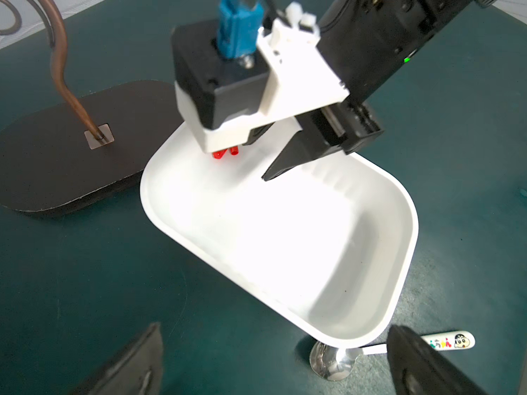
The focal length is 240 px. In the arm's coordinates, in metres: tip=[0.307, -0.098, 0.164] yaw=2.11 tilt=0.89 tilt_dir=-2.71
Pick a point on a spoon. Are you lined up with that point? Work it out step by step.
Spoon: at (332, 362)
Going straight down, the gripper lands at: (259, 326)
Offset right in the picture ~ 0.065 m
Offset up in the picture ~ -0.028 m
Picture right, in the arm's axes = (cos(yaw), sin(yaw)) = (cos(2.11), sin(2.11)) = (-0.513, 0.858)
Picture up, in the arm's axes = (-sin(yaw), cos(yaw)) = (-0.858, -0.513)
Move = offset right * picture right + offset up * picture up = 0.065 * (-0.513, 0.858) + (-0.028) * (-0.858, -0.513) = (-0.009, 0.070) m
Goal = tip + move = (0.307, -0.098) + (-0.009, 0.070) = (0.298, -0.028) m
Distance to move = sqrt((-0.009)**2 + 0.070**2) = 0.071 m
Lined up (within 0.02 m)? 0.071 >= 0.02, so no
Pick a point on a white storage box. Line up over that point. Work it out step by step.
White storage box: at (308, 237)
Going straight down, the gripper lands at: (259, 326)
Offset right in the picture ~ 0.054 m
Offset up in the picture ~ 0.086 m
Picture right, in the arm's axes = (cos(yaw), sin(yaw)) = (cos(2.11), sin(2.11)) = (-0.513, 0.858)
Picture up, in the arm's axes = (-sin(yaw), cos(yaw)) = (-0.858, -0.513)
Move = offset right * picture right + offset up * picture up = 0.054 * (-0.513, 0.858) + 0.086 * (-0.858, -0.513) = (-0.101, 0.002) m
Goal = tip + move = (0.307, -0.098) + (-0.101, 0.002) = (0.206, -0.096) m
Distance to move = sqrt((-0.101)**2 + 0.002**2) = 0.101 m
Lined up already (within 0.02 m)? 0.101 >= 0.02, so no
